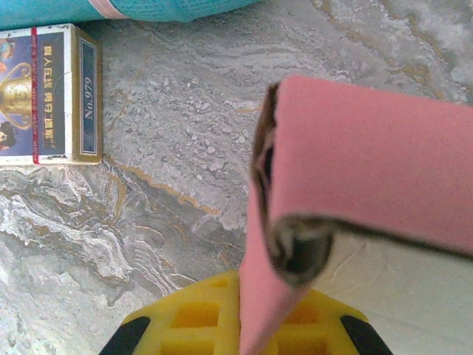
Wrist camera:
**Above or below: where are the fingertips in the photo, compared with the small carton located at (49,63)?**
below

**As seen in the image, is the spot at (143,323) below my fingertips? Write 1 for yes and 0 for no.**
1

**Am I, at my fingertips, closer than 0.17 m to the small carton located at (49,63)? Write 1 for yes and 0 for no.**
1

